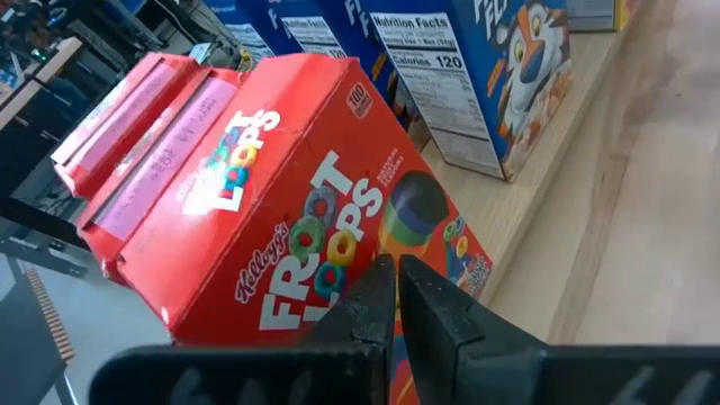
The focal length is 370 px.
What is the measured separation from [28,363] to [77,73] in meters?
1.708

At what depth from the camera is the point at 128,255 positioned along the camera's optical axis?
8.7cm

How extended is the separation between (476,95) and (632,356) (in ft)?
0.399

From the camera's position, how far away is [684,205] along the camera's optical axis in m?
0.182

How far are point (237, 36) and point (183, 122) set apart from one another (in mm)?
144

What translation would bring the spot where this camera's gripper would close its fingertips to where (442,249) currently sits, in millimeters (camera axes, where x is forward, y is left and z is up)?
(19, -18, 4)

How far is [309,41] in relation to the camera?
0.592ft

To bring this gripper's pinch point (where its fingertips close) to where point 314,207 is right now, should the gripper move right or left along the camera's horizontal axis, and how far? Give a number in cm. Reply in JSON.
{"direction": "left", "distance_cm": 2.1}

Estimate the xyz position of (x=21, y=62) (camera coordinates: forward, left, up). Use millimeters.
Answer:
(2171, 2050, 862)

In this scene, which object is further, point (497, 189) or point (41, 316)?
point (41, 316)

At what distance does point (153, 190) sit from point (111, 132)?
76 millimetres

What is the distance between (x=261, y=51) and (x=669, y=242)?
0.798 feet

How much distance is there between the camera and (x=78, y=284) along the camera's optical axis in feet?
7.254

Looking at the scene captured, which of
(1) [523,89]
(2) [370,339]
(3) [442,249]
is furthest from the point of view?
(1) [523,89]

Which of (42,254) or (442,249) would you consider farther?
(42,254)

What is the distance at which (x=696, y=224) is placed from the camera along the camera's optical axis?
0.175 metres

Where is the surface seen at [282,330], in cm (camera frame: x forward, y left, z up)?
(8.5, 1.9, -2.9)

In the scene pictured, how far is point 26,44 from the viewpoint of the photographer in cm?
222.0

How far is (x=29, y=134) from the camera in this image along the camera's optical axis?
6.678 feet

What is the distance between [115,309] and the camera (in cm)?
186.7

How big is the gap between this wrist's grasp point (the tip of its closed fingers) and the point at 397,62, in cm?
9.1

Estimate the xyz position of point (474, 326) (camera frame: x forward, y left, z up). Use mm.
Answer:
(64, -19, -21)

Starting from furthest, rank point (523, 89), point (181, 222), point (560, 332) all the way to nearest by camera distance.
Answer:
point (560, 332), point (523, 89), point (181, 222)

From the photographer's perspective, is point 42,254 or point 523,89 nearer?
point 523,89

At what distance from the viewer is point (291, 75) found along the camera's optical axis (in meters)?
0.091

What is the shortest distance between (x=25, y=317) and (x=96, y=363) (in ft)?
3.566

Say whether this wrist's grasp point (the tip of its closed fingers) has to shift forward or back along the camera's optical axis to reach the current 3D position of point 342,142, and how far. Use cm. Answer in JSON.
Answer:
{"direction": "back", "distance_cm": 2.2}
